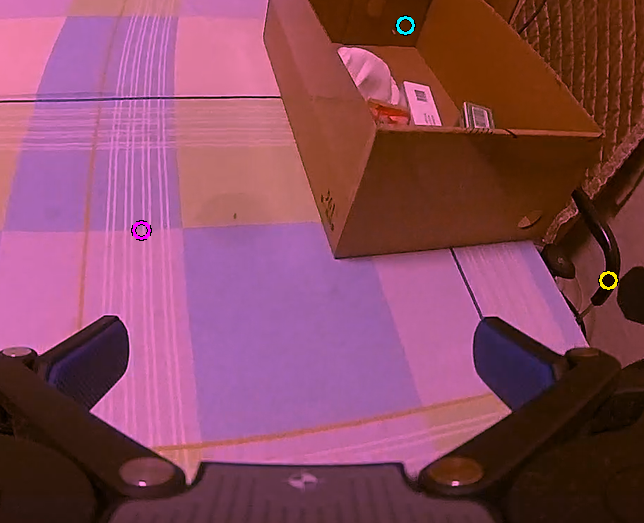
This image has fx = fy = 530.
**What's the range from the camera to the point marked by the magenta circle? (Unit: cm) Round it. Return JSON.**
{"result_cm": 39}

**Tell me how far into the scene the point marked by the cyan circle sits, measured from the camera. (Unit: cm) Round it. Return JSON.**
{"result_cm": 62}

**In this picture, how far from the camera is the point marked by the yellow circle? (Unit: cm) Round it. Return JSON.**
{"result_cm": 55}

